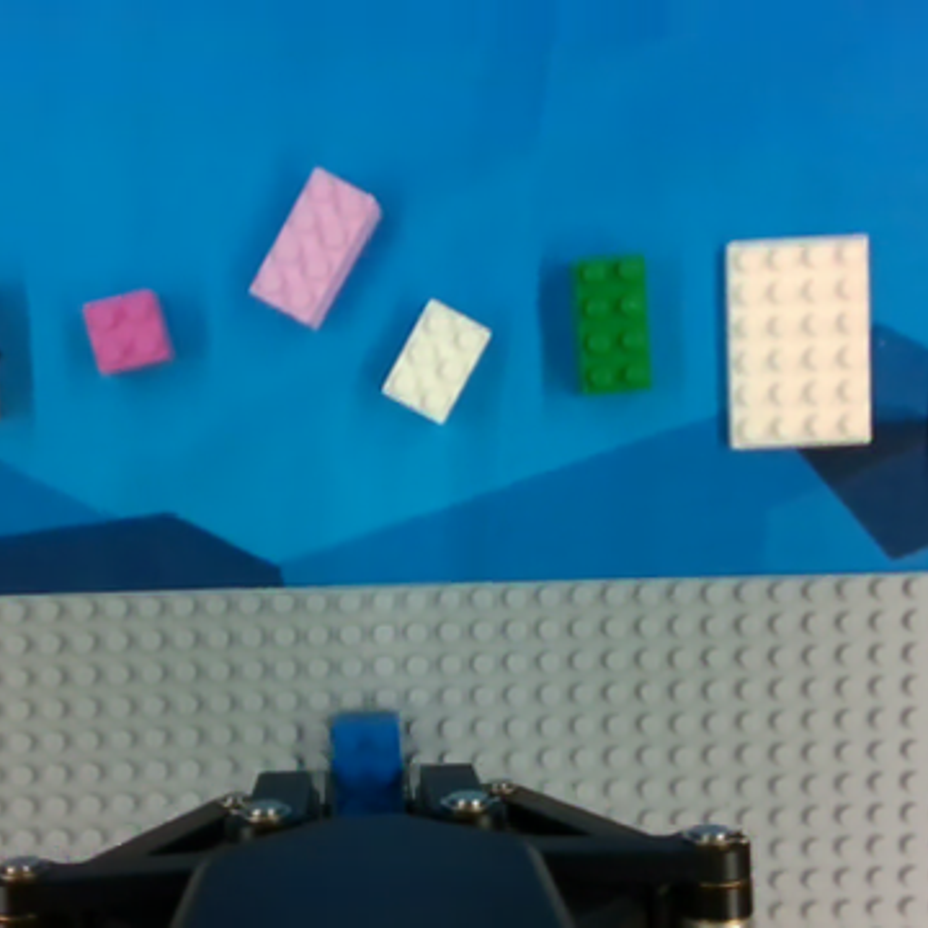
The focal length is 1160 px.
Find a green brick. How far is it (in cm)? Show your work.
Pixel: (612, 295)
Opposite edges: (608, 260), (616, 391)
Apparent span = sqrt((616 - 608)^2 + (391 - 260)^2) = 131 px
Real span ≈ 3.0 cm
Depth = focal length * real span / apparent span = 1160 * 3.0 / 131 = 26.6 cm
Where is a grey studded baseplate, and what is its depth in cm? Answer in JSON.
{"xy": [916, 720], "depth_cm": 28.4}
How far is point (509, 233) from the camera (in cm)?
27.7
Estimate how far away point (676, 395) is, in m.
0.28
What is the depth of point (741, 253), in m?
0.28
